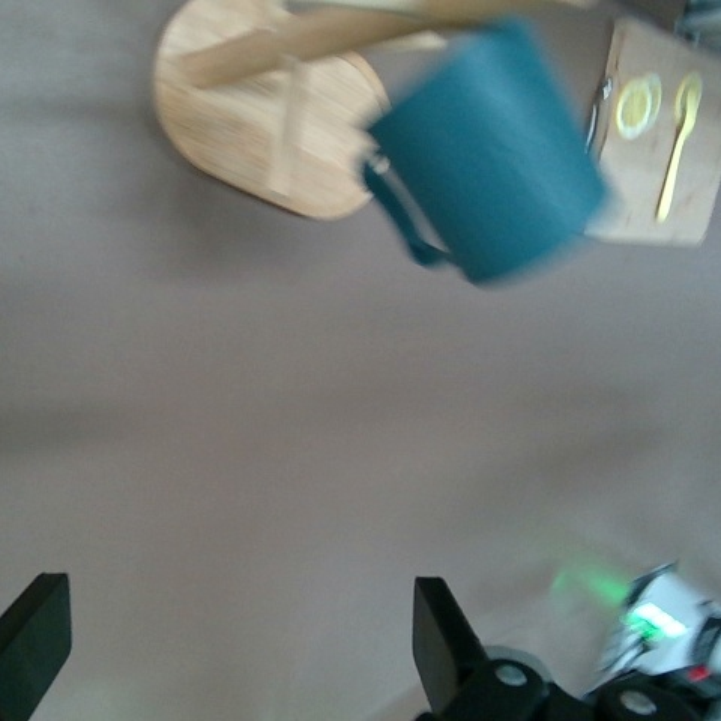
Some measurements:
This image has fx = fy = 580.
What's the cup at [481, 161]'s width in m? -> 0.093
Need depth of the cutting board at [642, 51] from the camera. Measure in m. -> 0.663
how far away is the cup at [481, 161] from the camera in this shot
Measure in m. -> 0.238
